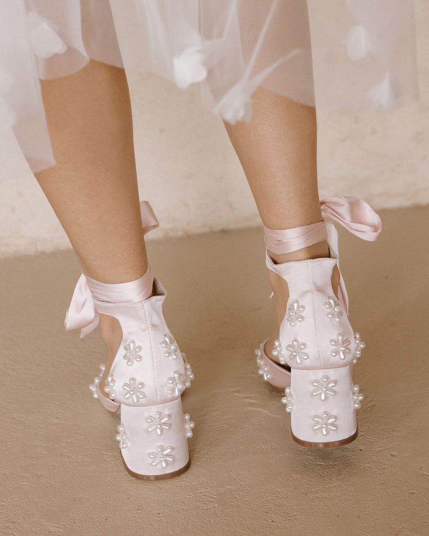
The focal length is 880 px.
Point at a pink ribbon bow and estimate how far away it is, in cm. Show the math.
Location: (352, 222)
Opposite edges: (348, 312), (350, 196)
Span in pixels = √((350 - 348)² + (312 - 196)²) = 116 px
Physical span ≈ 10.7 cm
Distance = focal length · physical span / span in pixels = 880 · 10.7 / 116 = 81.2 cm
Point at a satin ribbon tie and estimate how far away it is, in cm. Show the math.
Location: (83, 294)
Opposite edges: (68, 330), (151, 207)
Span in pixels = √((151 - 68)² + (330 - 207)²) = 148 px
Physical span ≈ 14.0 cm
Distance = focal length · physical span / span in pixels = 880 · 14.0 / 148 = 83.2 cm
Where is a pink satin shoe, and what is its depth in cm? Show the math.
Location: (140, 371)
Opposite edges: (142, 203), (164, 478)
Span in pixels = √((164 - 142)² + (478 - 203)²) = 276 px
Physical span ≈ 23.2 cm
Distance = focal length · physical span / span in pixels = 880 · 23.2 / 276 = 74.0 cm
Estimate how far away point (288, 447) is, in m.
0.781
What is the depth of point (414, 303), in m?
0.981
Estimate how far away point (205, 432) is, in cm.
81.2
